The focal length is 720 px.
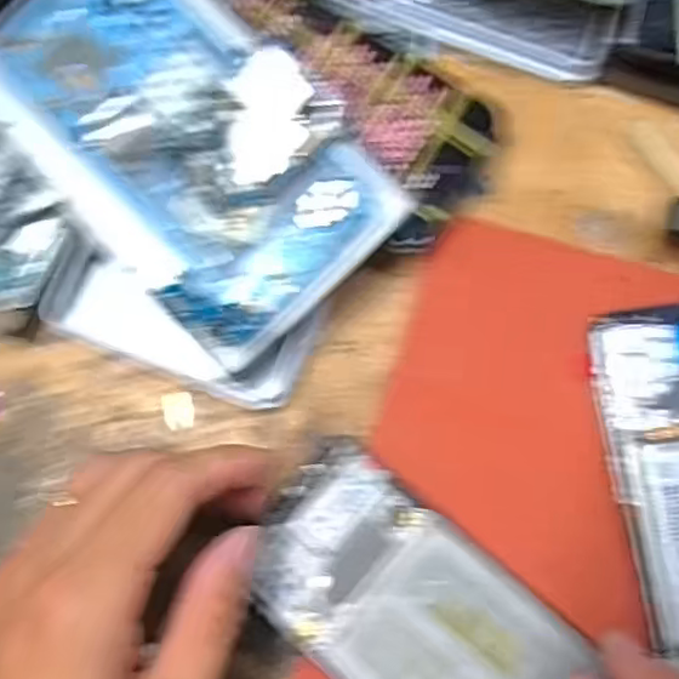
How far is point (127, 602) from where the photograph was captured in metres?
0.201

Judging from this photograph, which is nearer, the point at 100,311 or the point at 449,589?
the point at 449,589

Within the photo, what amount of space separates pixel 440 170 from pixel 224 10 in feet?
0.353

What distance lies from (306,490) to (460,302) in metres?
0.098

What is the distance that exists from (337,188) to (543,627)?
182mm

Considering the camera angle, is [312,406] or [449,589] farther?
[312,406]

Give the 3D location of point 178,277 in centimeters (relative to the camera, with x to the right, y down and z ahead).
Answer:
(-6.3, -2.4, 28.5)

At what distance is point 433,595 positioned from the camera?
0.265 metres

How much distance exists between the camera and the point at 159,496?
8.61 inches

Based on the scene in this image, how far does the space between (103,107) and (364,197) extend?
0.110m

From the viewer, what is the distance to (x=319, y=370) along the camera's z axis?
29.9 cm

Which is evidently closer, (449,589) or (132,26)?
(449,589)

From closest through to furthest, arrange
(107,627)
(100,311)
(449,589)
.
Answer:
1. (107,627)
2. (449,589)
3. (100,311)

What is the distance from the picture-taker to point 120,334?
11.49 inches

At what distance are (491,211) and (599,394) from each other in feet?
0.292

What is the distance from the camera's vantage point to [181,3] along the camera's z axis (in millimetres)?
296

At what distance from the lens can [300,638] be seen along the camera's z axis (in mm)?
258

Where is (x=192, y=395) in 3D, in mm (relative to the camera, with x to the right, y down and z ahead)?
(-61, 24, 296)

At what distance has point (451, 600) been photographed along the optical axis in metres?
0.264

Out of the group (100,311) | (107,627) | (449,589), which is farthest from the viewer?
(100,311)

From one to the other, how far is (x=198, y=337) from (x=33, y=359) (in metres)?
0.076

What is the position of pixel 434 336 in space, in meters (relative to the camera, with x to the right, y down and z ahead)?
(0.039, -0.001, 0.296)

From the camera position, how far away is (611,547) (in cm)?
27.3
